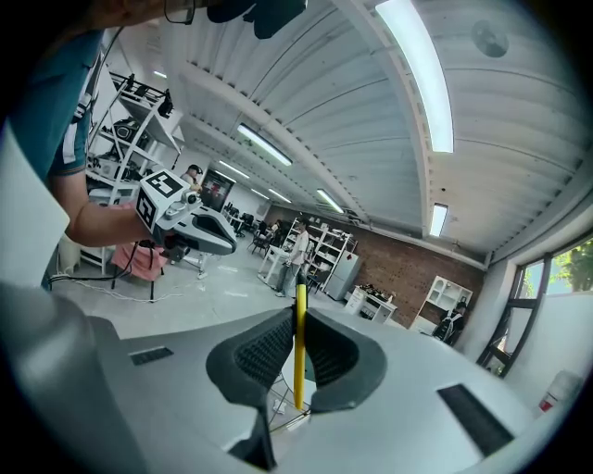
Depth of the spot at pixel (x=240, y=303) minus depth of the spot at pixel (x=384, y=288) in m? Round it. about -2.2 m
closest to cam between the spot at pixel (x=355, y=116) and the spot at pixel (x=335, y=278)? the spot at pixel (x=355, y=116)
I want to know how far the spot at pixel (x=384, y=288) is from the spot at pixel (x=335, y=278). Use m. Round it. about 2.0 m
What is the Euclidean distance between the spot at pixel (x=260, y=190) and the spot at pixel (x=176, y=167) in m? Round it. about 5.0 m
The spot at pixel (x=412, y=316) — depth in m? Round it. about 3.7 m
